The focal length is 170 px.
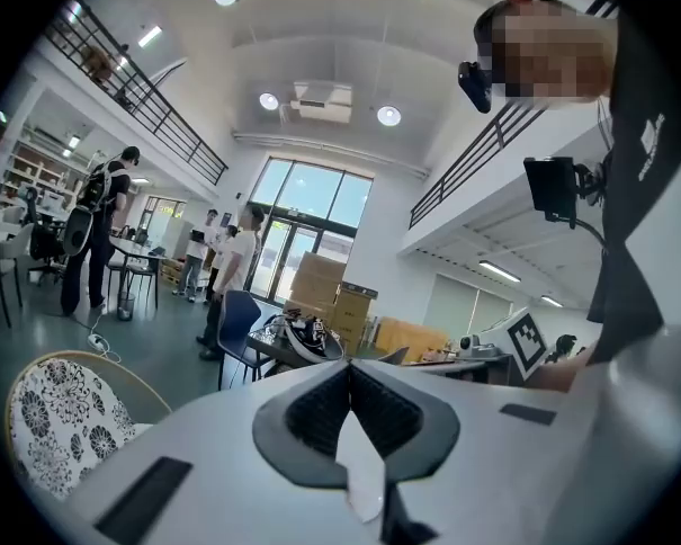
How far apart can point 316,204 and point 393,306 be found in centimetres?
337.8

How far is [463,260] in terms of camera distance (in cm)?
359.5

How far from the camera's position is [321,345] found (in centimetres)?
103.4

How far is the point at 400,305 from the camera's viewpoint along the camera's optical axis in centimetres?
403.6

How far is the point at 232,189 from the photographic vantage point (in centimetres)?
430.3

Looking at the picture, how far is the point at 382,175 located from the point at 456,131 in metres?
2.17

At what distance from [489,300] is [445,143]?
169.31 inches

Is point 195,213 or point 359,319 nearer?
point 359,319

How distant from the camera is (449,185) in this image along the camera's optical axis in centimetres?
245.4

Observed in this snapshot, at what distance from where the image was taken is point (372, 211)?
13.724ft

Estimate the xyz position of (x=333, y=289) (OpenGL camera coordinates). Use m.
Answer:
(-0.114, -0.297, -2.850)

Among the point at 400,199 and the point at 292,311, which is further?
the point at 400,199

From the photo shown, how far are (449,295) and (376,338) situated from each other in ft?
7.49

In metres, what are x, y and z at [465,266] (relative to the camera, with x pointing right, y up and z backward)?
(3.295, 0.168, -3.866)

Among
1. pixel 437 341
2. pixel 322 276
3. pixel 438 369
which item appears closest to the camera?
pixel 438 369

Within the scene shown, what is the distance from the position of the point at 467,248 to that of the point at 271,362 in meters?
3.71

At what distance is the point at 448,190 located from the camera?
2.57m

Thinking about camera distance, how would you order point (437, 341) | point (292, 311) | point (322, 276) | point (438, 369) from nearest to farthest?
1. point (438, 369)
2. point (292, 311)
3. point (322, 276)
4. point (437, 341)

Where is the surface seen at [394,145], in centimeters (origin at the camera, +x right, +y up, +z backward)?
(146.2, 348.8, -390.1)

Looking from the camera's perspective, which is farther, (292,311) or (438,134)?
(438,134)

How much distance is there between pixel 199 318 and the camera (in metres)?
2.11

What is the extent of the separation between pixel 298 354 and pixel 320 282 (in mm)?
1969

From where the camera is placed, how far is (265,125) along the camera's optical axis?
12.984 ft
